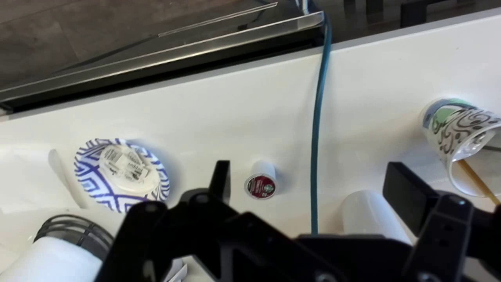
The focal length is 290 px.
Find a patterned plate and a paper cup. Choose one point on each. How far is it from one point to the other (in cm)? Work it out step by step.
Patterned plate: at (112, 197), depth ≈ 49.2 cm
Paper cup: at (462, 126), depth ≈ 29.6 cm
Difference across the image ≈ 47.0 cm
Depth difference = 49.2 − 29.6 = 19.6 cm
Total distance = √(difference across the image² + depth difference²) = √(47.0² + 19.6²) = 50.9 cm
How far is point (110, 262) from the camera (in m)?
0.083
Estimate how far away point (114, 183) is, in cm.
49.5
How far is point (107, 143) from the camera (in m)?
0.438
